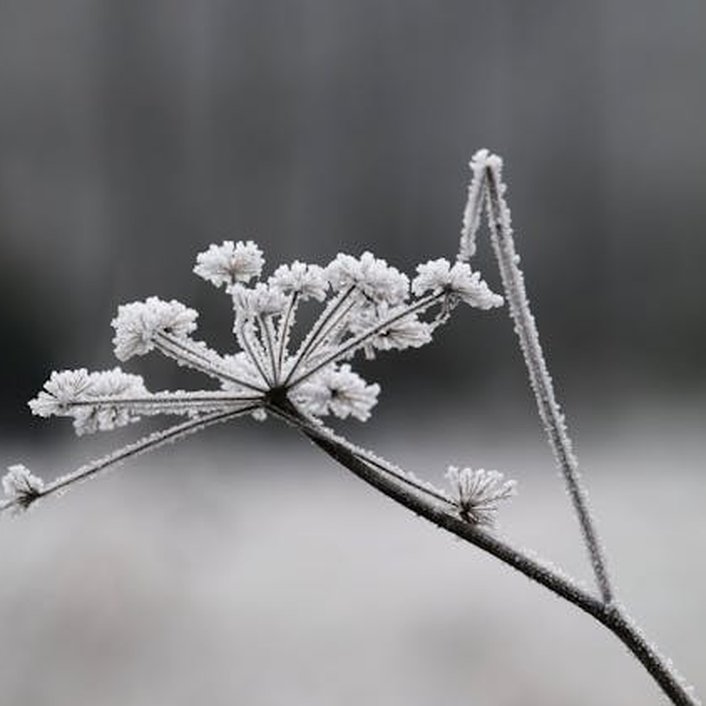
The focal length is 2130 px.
1. will need to grip the thin branch at (536,357), how wide is it
I need it in metres.
approx. 0.003 m
2. Say which is physically larger, the thin branch at (536,357) or the white frost-covered bud at (89,399).
the thin branch
3. Depth estimate for the white frost-covered bud at (89,399), please. I need it in metres.
approx. 0.343 m
